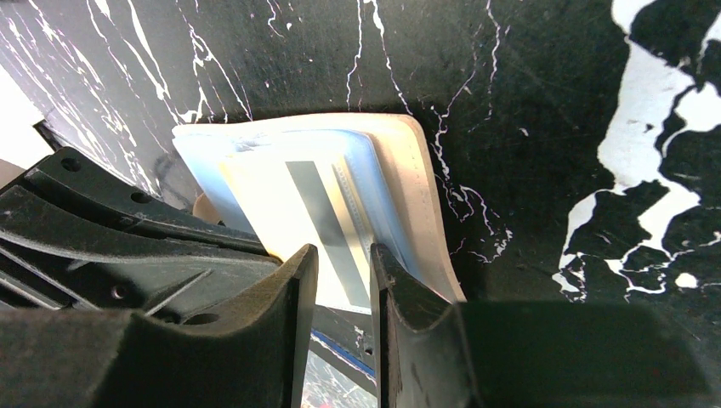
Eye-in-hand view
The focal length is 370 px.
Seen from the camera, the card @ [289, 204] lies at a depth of 15.3 centimetres.
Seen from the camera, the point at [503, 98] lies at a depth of 8.4 centimetres.
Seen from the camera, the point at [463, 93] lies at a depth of 8.9 centimetres.
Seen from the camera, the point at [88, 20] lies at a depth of 19.3 centimetres.
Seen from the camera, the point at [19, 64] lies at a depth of 35.2 centimetres.
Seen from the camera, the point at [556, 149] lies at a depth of 8.4 centimetres.
